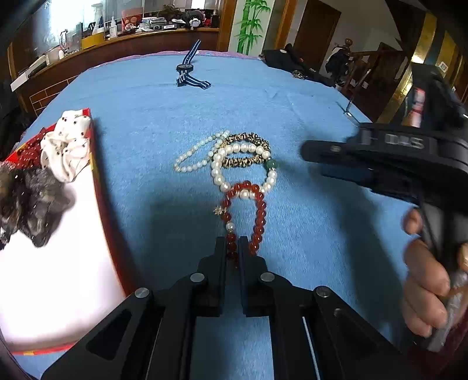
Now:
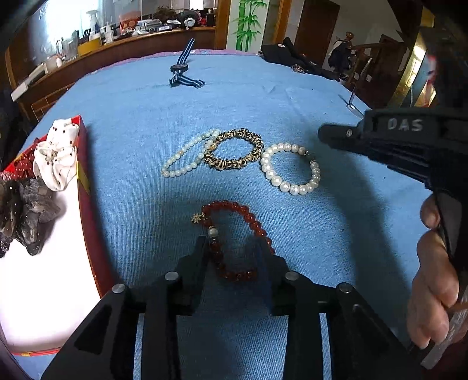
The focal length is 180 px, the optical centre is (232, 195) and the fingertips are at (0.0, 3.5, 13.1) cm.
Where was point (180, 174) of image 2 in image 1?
[192, 170]
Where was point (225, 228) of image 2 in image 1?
[238, 222]
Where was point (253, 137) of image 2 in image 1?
[261, 142]
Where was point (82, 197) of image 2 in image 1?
[97, 188]
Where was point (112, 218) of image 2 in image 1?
[126, 211]
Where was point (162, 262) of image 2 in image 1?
[179, 254]
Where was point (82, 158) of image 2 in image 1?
[93, 150]
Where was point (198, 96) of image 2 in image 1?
[205, 97]
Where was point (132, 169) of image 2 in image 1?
[144, 163]
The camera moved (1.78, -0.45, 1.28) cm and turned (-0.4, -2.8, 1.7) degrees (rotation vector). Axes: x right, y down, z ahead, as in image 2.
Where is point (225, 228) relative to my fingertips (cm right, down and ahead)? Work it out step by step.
Same point in image 1: (238, 222)
Lens distortion: small
Without the rotation = (238, 222) rotated by (0.4, 2.8, -1.7) degrees = (248, 220)
Disparity in x = 248 − 225 = 23 px
Pixels from centre = 248 − 232 = 16 px
Depth = (focal length × move right − pixels from centre × move ahead) / disparity = (180 × 1.78 − 16 × 1.28) / 23 = (320.4 − 20.48) / 23 = 299.92 / 23 = 13.0 cm
Right of the camera = (x − centre x) × depth / focal length = (225 − 232) × 13.0 / 180 = -0.5 cm
Down from the camera = (y − centre y) × depth / focal length = (228 − 195) × 13.0 / 180 = 2.4 cm
From the fingertips = (right, down, depth) − fingertips = (-0.5, 2.4, 13.0) − (0.0, 3.5, 13.1) = (-0.5, -1.1, -0.1) cm
Between the fingers? maybe
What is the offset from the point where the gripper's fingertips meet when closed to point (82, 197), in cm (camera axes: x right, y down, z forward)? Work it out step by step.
Same point in image 1: (97, 188)
Lens distortion: too large to triangulate
Depth by eye ≈ 11.1 cm
Right of the camera ≈ -12.5 cm
Down from the camera ≈ 0.1 cm
From the fingertips = (right, down, depth) − fingertips = (-12.5, 0.1, 11.1) − (0.0, 3.5, 13.1) = (-12.5, -3.4, -2.0) cm
Between the fingers? no
